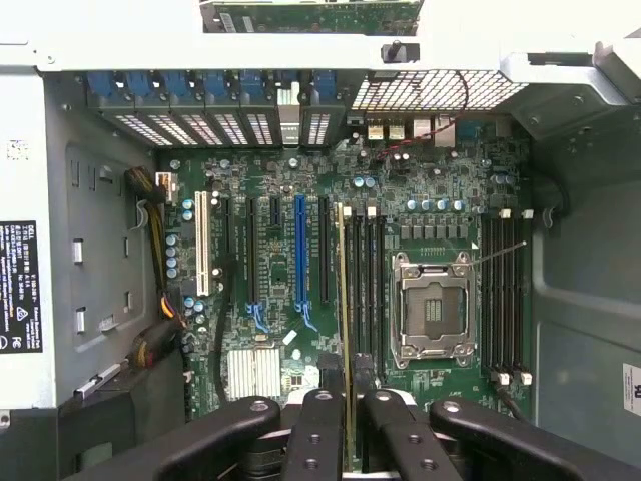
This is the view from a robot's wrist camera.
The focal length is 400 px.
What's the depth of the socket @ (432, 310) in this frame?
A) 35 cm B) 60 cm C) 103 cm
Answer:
A
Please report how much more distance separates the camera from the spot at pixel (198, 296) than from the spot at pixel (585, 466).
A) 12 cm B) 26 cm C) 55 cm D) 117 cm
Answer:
B
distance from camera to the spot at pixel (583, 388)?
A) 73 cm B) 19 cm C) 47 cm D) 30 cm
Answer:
D
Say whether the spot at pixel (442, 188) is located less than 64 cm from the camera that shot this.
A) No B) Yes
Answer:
B
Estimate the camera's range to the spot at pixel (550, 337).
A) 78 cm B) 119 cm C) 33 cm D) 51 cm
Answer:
C
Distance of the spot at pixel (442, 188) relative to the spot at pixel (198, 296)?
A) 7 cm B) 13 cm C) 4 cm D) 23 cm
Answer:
D
